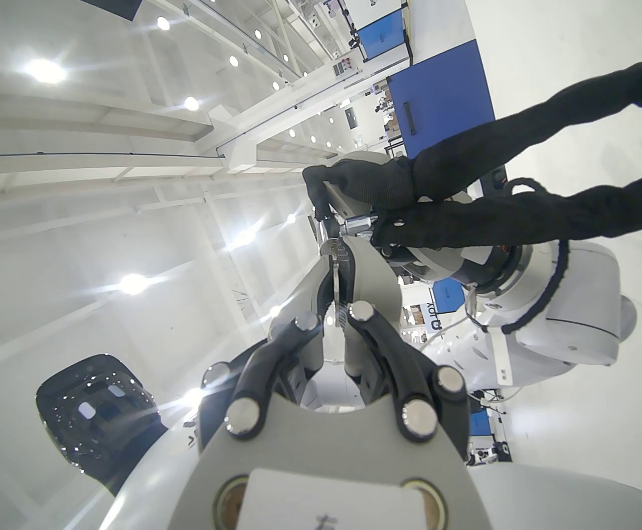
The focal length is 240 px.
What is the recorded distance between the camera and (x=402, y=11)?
12.786 feet

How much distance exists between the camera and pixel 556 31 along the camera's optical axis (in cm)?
26.1

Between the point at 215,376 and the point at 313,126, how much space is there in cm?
730.3

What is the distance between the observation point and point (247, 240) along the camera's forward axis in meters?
4.769

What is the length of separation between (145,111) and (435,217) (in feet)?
14.221

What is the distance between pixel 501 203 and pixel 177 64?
5102mm

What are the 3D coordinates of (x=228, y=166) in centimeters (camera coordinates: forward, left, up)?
(437.0, 170.7, 157.7)

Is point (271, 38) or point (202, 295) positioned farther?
point (271, 38)

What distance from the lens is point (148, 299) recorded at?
10.621 ft

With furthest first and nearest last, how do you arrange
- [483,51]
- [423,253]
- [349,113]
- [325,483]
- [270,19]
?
1. [349,113]
2. [270,19]
3. [483,51]
4. [423,253]
5. [325,483]

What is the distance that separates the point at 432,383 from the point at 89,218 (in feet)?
13.267

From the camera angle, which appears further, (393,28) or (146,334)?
(393,28)

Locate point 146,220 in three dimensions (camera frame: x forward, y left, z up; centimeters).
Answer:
(340.5, 255.0, 46.4)

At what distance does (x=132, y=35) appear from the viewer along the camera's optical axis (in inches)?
119.62

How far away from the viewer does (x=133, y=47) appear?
10.045 feet

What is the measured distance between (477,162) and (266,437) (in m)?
0.156

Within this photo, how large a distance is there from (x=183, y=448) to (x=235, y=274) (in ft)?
14.382

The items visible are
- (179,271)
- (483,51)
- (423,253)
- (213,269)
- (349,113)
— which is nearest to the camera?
(423,253)

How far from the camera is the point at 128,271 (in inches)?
122.74

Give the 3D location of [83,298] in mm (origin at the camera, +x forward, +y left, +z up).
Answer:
(2675, 2825, -549)

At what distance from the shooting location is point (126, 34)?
296.4 cm

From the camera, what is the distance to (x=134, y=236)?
3.244 metres

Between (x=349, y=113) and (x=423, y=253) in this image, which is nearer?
(x=423, y=253)
